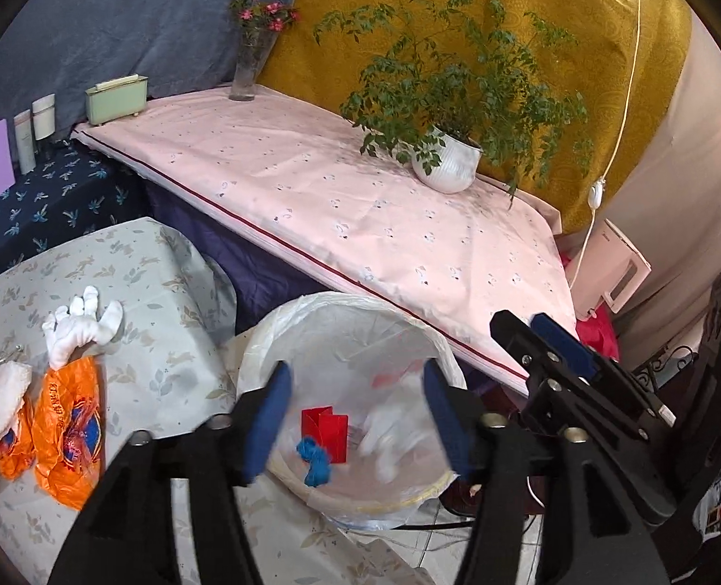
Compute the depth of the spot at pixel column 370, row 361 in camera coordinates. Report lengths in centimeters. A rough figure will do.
The camera is 42 centimeters from the spot at pixel column 370, row 361.
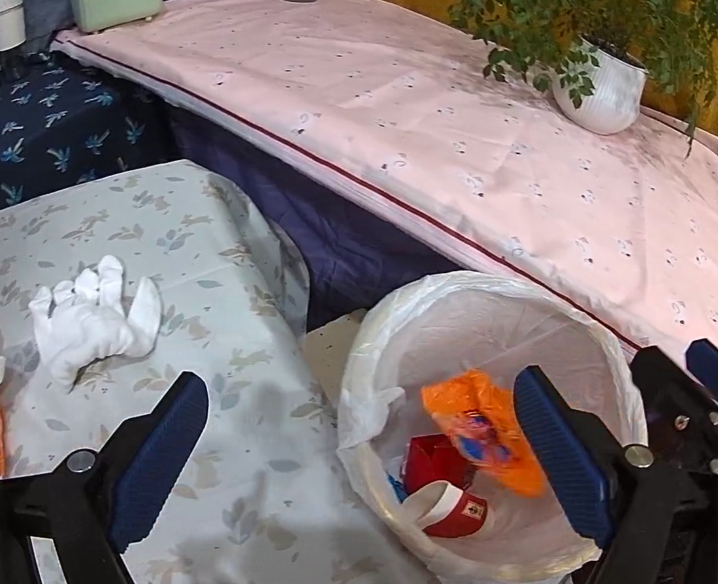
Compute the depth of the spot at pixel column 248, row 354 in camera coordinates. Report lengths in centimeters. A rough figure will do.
The camera is 28 centimeters from the spot at pixel column 248, row 354.
